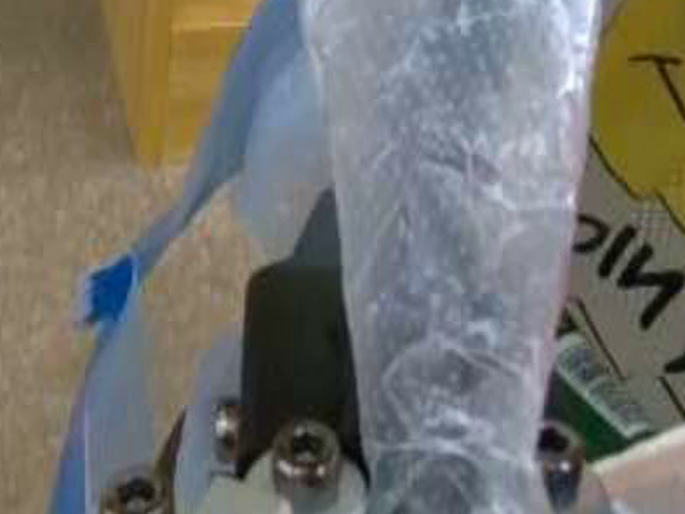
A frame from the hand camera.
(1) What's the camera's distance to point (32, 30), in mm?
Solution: Around 657 mm
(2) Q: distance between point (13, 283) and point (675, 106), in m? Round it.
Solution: Around 0.42 m
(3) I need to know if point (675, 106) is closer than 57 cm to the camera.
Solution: Yep
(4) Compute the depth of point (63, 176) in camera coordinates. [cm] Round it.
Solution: Around 58 cm
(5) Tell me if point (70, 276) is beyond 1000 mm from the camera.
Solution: Nope
